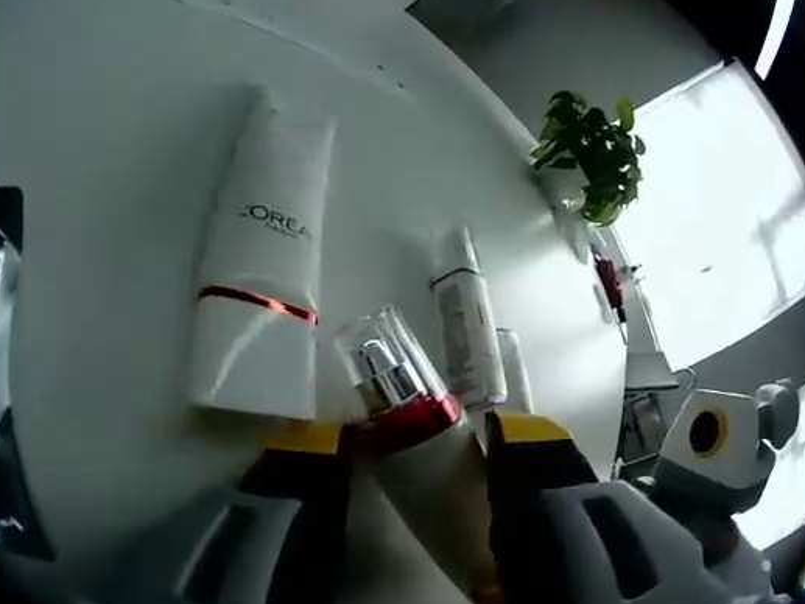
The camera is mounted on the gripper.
(1) Can I get the width of the white bottle at <475, 377>?
A) 0.018 m
B) 0.032 m
C) 0.006 m
D) 0.010 m
Solution: B)
(2) Determine whether the green plant at <580, 139> or the white bottle at <475, 377> is closer to the camera.
A) the green plant
B) the white bottle
Solution: B)
